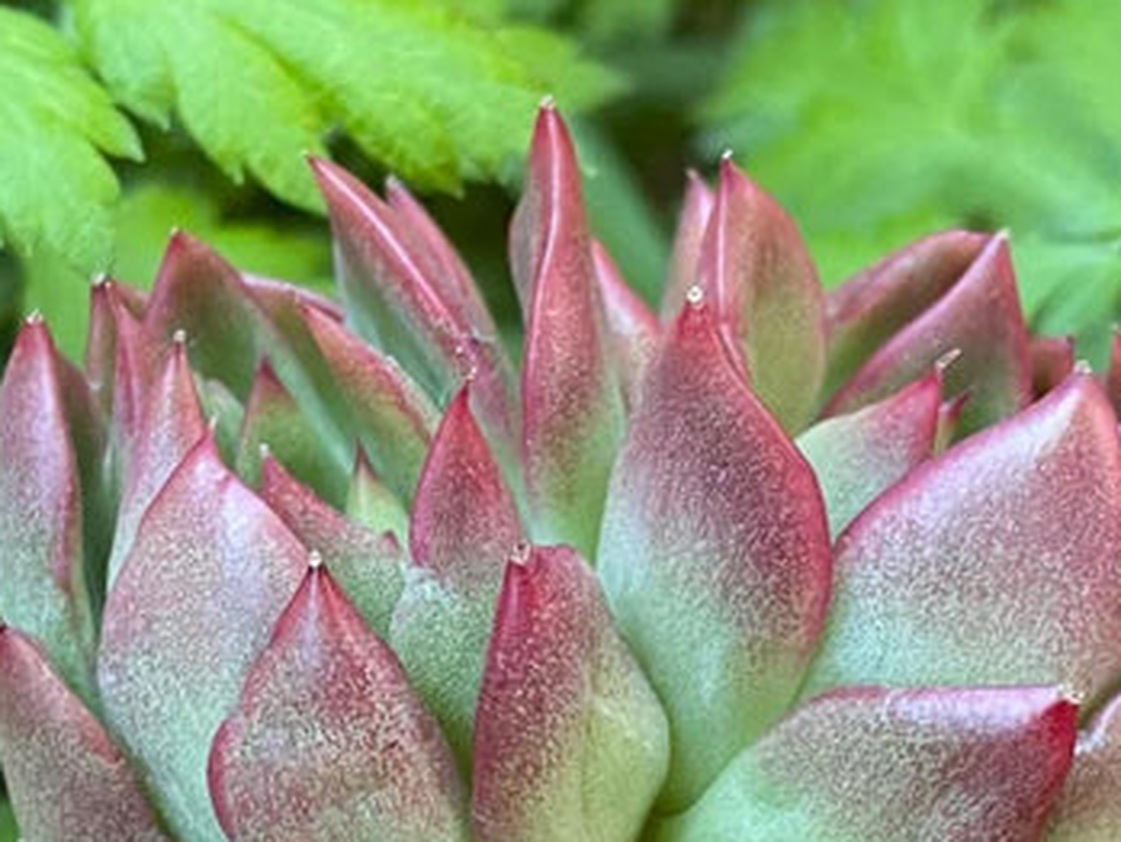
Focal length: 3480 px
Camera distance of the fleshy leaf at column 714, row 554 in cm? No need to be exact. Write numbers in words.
twenty-one centimetres

